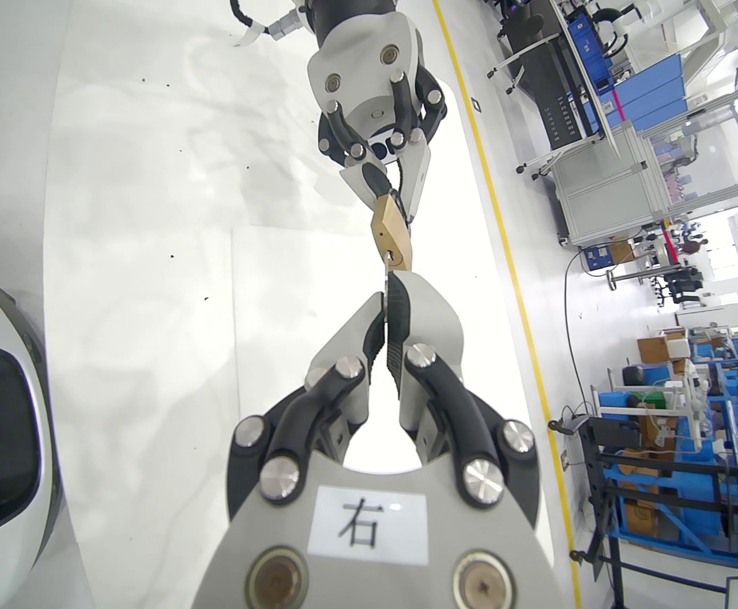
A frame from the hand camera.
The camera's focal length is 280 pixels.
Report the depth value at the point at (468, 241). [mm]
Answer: 485 mm
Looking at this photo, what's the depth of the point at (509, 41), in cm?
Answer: 284.6 cm
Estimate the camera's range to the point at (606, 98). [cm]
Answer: 218.3 cm
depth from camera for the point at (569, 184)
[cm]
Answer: 263.1 cm
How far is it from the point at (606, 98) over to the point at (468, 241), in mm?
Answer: 2936 mm
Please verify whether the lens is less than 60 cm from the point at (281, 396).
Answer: yes
